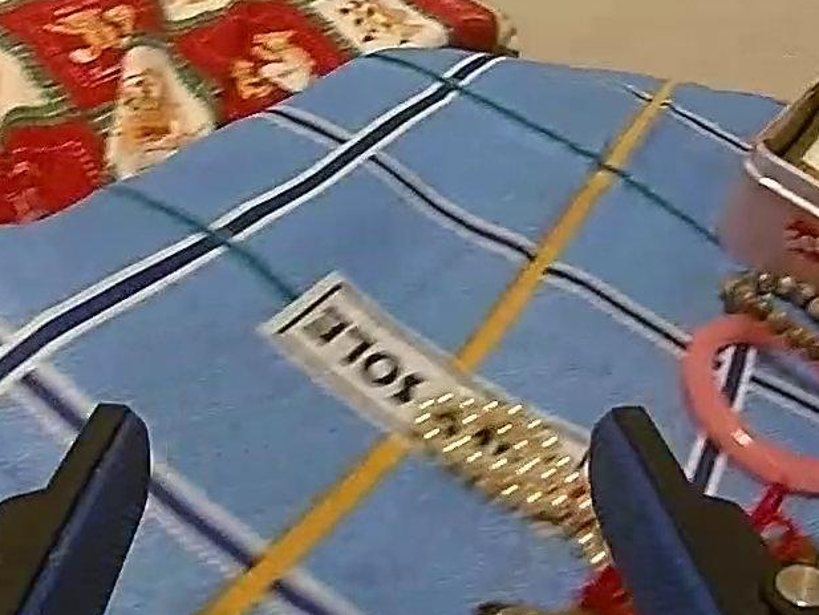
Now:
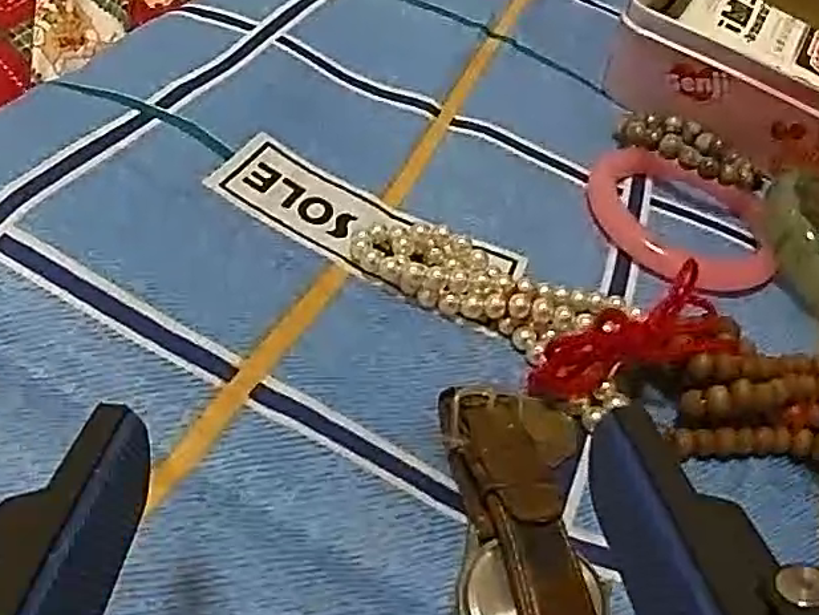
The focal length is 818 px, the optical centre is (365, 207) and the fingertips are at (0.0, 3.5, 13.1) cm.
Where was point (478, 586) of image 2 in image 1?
out of view
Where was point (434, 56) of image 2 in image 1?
[538, 188]
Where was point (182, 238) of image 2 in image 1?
[225, 395]
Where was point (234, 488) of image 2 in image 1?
out of view
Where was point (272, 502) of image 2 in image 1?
out of view
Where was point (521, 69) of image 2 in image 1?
[629, 210]
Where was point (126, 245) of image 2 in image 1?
[163, 397]
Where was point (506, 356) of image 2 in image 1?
[561, 562]
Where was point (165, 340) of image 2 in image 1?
[185, 516]
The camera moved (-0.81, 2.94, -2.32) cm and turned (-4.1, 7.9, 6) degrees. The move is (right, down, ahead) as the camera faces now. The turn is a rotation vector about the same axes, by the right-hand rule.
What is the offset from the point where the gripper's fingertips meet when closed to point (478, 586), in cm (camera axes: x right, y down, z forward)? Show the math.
Match in image 1: out of view, so can't triangulate
Depth ~ 15.8 cm
Right of the camera ~ 2.4 cm
Down from the camera ~ 8.0 cm
Offset = (right, down, depth) - fingertips = (2.4, 8.0, 15.8) - (0.0, 3.5, 13.1) = (2.4, 4.5, 2.7) cm
Would closing now pinch that exact spot? no
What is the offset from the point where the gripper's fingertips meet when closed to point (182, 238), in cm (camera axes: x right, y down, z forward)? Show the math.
Match in image 1: (225, 395)
Lens distortion: small
Corrected for the turn = (225, 395) rotated by (4.1, -7.9, -6) degrees = (127, 359)
Disparity in y = 359 - 238 = 121 px
Pixels from centre = 359 - 207 = 152 px
Depth = (focal length * move down - pixels from centre * move ahead) / disparity = (818 * 2.94 - 152 * (-2.32)) / 121 = (2404.92 - (-352.64)) / 121 = 2757.56 / 121 = 22.8 cm
Right of the camera = (x - centre x) * depth / focal length = (182 - 365) * 22.8 / 818 = -5.1 cm
Down from the camera = (y - centre y) * depth / focal length = (238 - 207) * 22.8 / 818 = 0.9 cm
Offset = (right, down, depth) - fingertips = (-5.1, 0.9, 22.8) - (0.0, 3.5, 13.1) = (-5.1, -2.6, 9.7) cm
Would closing now pinch that exact spot? no
